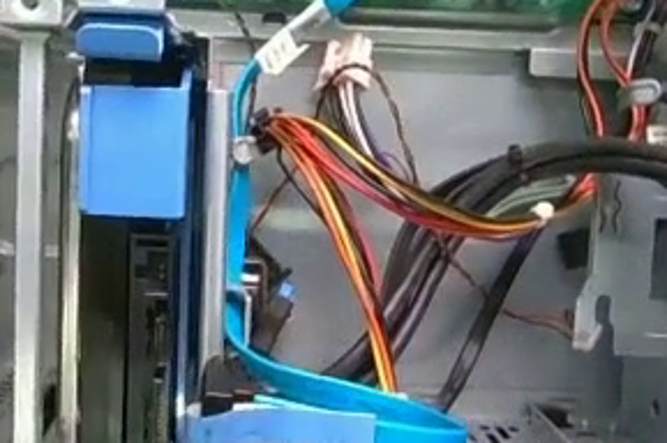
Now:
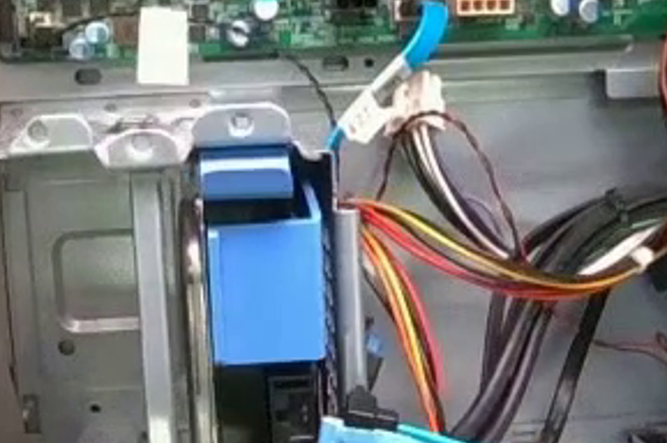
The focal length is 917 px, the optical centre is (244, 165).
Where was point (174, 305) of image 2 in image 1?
[51, 170]
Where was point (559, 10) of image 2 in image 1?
out of view
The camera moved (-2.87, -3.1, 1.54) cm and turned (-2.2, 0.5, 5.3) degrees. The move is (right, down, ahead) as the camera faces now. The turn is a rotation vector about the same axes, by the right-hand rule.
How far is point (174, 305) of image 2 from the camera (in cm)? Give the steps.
In image 1: (51, 170)
Lens distortion: small
Without the rotation = (51, 170) rotated by (2.2, -0.5, -5.3) degrees = (42, 153)
Parallax in y = 153 - 305 = -152 px
Pixels from centre = 153 - 165 = -12 px
Depth = (focal length × move down - pixels from centre × move ahead) / parallax = (917 × (-3.1) - (-12) × 1.54) / (-152) = (-2842.7 - (-18.48)) / (-152) = -2824.22 / (-152) = 18.6 cm
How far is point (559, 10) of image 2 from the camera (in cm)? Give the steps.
In image 1: out of view, so can't triangulate
Depth by eye ≈ 29.8 cm
